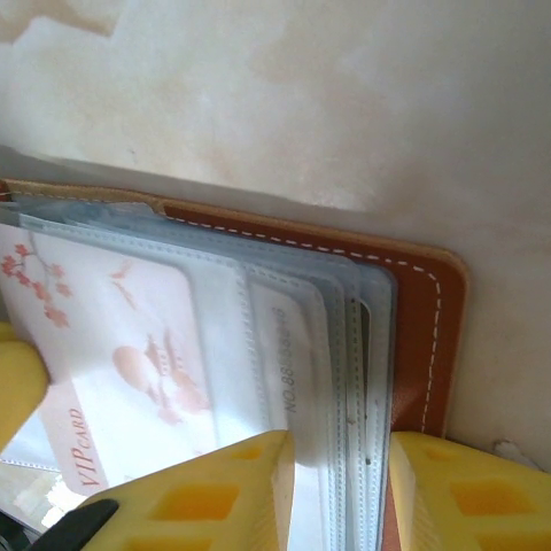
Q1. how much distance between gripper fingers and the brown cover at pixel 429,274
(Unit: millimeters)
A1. Around 44 millimeters.

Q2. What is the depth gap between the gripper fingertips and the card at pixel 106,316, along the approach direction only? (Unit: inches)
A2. Around 0.7 inches.

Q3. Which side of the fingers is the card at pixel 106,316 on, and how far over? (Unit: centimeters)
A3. 5.3 centimeters left.

